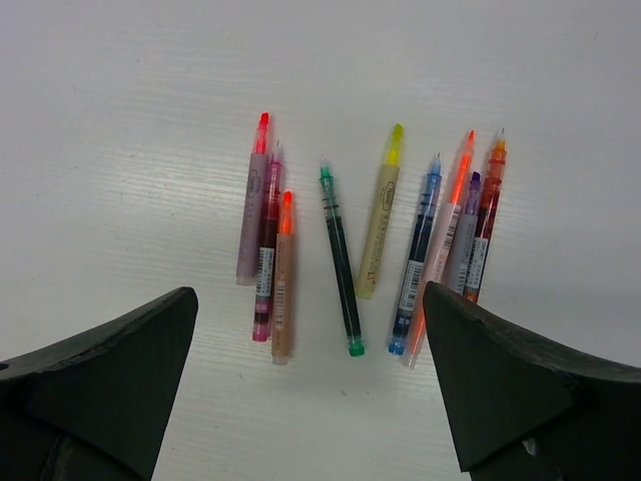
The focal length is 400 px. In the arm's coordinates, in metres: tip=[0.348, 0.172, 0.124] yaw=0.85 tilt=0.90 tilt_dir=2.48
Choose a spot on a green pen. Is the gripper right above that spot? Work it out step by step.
Green pen: at (331, 202)
Spot straight below the gripper: (326, 277)
Gap right in the image ≈ 0.003 m
Gap up in the image ≈ 0.045 m
Image right, in the arm's axes = (cos(yaw), sin(yaw)) = (cos(0.85), sin(0.85)) = (0.660, 0.751)
Image up, in the arm's axes = (-sin(yaw), cos(yaw)) = (-0.751, 0.660)
Move = gap right × image right + gap up × image up = 0.003 × (0.660, 0.751) + 0.045 × (-0.751, 0.660) = (-0.032, 0.032) m
Target = tip + move = (0.348, 0.172) + (-0.032, 0.032) = (0.316, 0.204) m
Distance to move = √((-0.032)² + 0.032²) = 0.045 m
Lined up (within 0.02 m)? 0.045 ≥ 0.02, so no
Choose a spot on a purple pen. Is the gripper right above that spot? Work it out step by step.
Purple pen: at (247, 250)
Spot straight below the gripper: (326, 277)
Gap right in the image ≈ -0.048 m
Gap up in the image ≈ 0.018 m
Image right, in the arm's axes = (cos(yaw), sin(yaw)) = (cos(0.85), sin(0.85)) = (0.660, 0.751)
Image up, in the arm's axes = (-sin(yaw), cos(yaw)) = (-0.751, 0.660)
Move = gap right × image right + gap up × image up = -0.048 × (0.660, 0.751) + 0.018 × (-0.751, 0.660) = (-0.045, -0.024) m
Target = tip + move = (0.348, 0.172) + (-0.045, -0.024) = (0.303, 0.148) m
Distance to move = √((-0.045)² + (-0.024)²) = 0.051 m
Lined up (within 0.02 m)? 0.051 ≥ 0.02, so no
